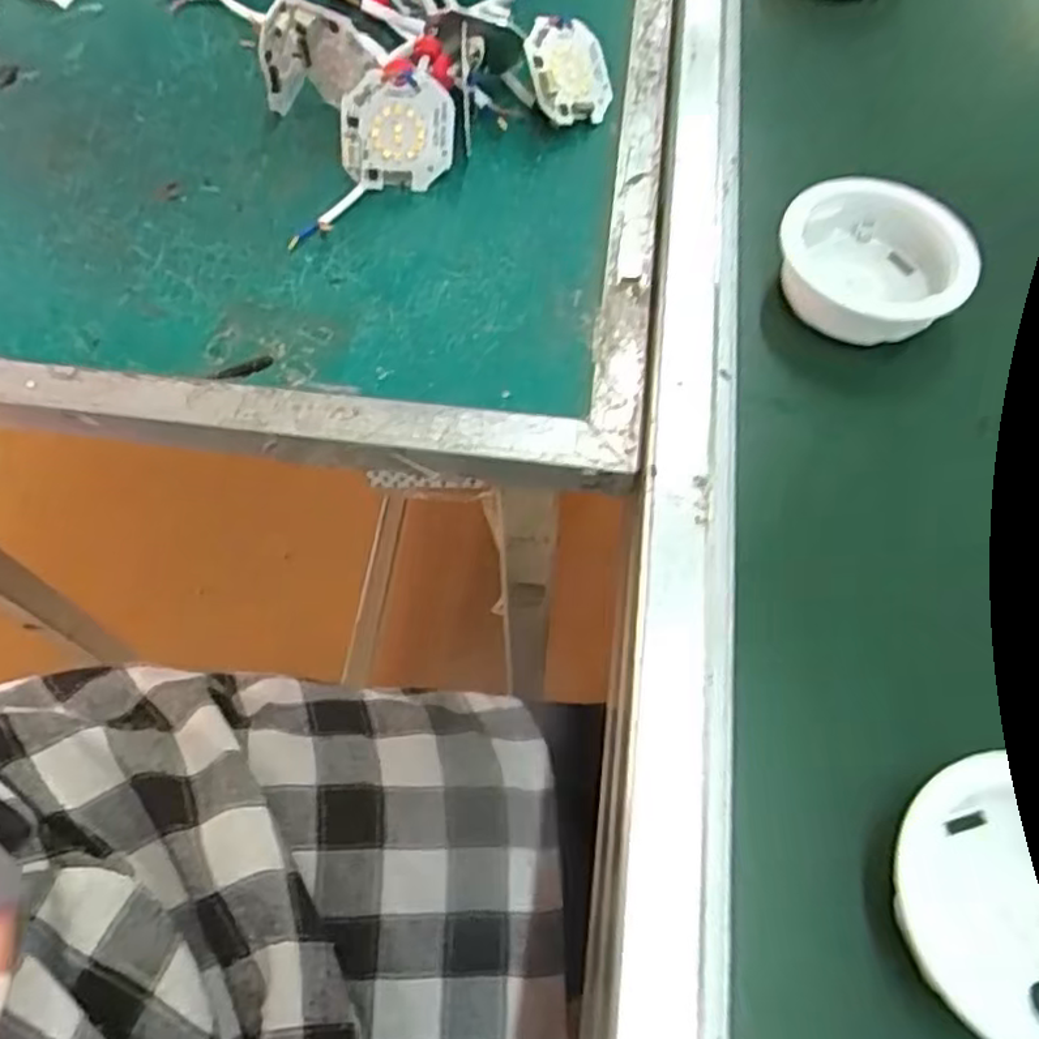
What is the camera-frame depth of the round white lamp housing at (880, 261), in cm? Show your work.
Edges: (780, 261), (982, 261)
True size across the line of sight ≈ 8.1 cm
Size in pixels = 982 - 780 = 202 px
Focal length ≈ 810 px
Depth = focal length · true size / size in pixels = 810 · 8.1 / 202 = 32.5 cm
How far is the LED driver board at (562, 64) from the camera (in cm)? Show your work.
Edges: (544, 15), (570, 127)
True size across the line of sight ≈ 5.5 cm
Size in pixels = √((570 - 544)² + (127 - 15)²) = 115 px
Depth = focal length · true size / size in pixels = 810 · 5.5 / 115 = 38.7 cm
